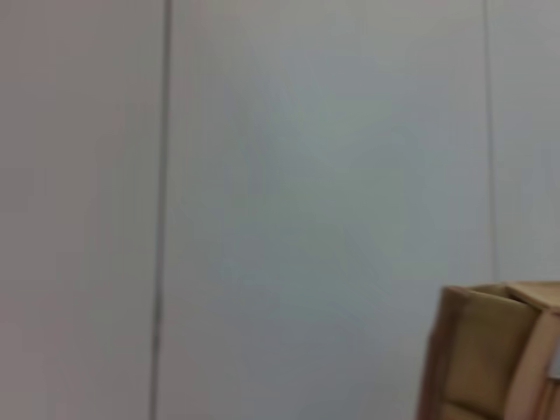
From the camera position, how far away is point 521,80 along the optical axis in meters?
0.697

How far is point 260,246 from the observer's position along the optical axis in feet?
1.668

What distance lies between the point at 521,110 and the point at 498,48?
85 millimetres

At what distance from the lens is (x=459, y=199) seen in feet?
2.063

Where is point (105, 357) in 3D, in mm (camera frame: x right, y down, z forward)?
(-139, 120, 442)

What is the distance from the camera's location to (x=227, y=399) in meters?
0.485

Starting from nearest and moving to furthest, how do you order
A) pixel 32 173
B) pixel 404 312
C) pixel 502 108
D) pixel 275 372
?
1. pixel 32 173
2. pixel 275 372
3. pixel 404 312
4. pixel 502 108

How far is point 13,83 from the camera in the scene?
419mm

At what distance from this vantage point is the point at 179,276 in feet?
1.548

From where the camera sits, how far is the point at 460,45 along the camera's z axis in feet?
2.136

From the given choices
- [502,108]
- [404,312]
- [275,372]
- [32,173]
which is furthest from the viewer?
[502,108]

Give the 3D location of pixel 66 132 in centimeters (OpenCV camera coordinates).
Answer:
(-16.8, -6.5, 43.6)

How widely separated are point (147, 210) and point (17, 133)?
116 mm

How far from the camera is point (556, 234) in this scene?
2.290 feet

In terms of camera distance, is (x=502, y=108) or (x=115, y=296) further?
(x=502, y=108)

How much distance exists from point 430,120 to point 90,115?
376 mm

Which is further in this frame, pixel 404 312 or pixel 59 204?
pixel 404 312

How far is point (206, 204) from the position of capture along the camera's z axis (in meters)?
0.486

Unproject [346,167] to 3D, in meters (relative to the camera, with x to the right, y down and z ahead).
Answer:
(0.076, -0.047, 0.560)

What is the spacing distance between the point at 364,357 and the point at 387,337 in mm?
35

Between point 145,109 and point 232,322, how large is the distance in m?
0.206

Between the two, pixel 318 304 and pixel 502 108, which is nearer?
pixel 318 304

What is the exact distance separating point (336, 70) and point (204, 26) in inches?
5.80
